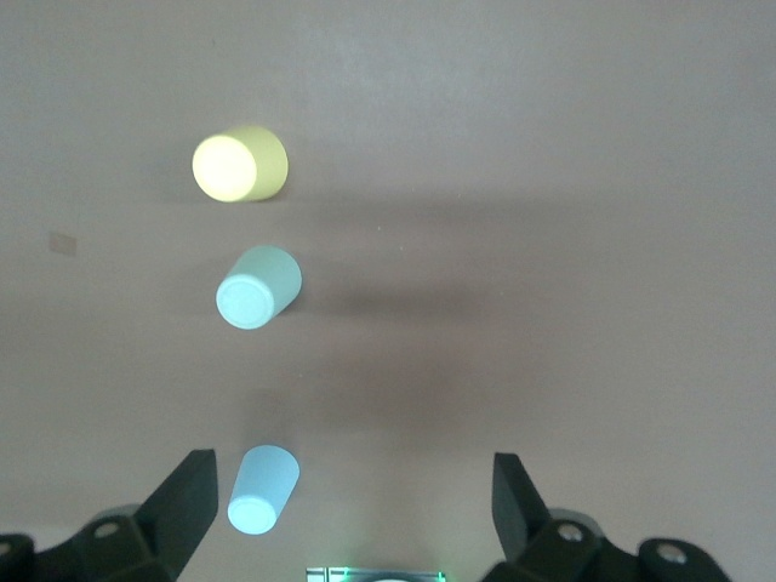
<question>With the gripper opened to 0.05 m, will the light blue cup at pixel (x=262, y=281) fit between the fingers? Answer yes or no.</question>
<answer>no</answer>
